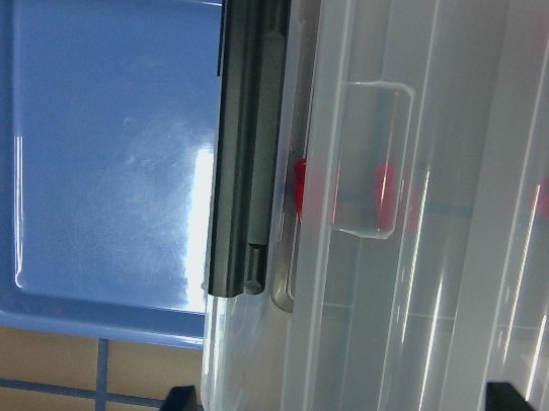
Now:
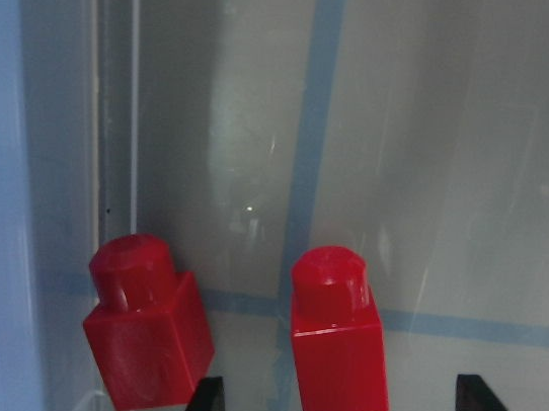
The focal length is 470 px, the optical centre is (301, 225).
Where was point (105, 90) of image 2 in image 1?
[297, 100]
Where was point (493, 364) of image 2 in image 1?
[463, 228]
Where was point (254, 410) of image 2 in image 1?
[349, 253]
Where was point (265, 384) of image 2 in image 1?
[355, 238]
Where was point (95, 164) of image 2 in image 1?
[290, 130]
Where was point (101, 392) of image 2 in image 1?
[279, 240]
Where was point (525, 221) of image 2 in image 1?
[471, 156]
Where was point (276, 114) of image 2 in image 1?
[364, 110]
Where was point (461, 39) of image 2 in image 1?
[439, 80]
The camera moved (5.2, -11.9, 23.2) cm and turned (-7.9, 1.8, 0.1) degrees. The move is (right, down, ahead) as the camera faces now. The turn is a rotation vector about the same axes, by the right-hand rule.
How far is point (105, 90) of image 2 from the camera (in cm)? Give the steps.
Same point in image 1: (297, 100)
Lens distortion: small
With the camera's turn undone = (297, 100) rotated by (7.9, -1.8, -0.1) degrees = (281, 27)
Shift in x = 281 - 105 = 176 px
Pixels from centre = 281 - 301 = -20 px
Depth = (focal length * move right - pixels from centre * move ahead) / shift = (470 * 5.2 - (-20) * 23.2) / 176 = (2444 - (-464)) / 176 = 2908 / 176 = 16.5 cm
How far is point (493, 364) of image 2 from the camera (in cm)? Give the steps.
Same point in image 1: (463, 228)
Lens distortion: small
With the camera's turn undone = (463, 228) rotated by (7.9, -1.8, -0.1) degrees = (448, 163)
Shift in y = 163 - 364 = -201 px
Pixels from centre = 163 - 225 = -62 px
Depth = (focal length * move down - pixels from centre * move ahead) / shift = (470 * (-11.9) - (-62) * 23.2) / (-201) = (-5593 - (-1438.4)) / (-201) = -4154.6 / (-201) = 20.7 cm
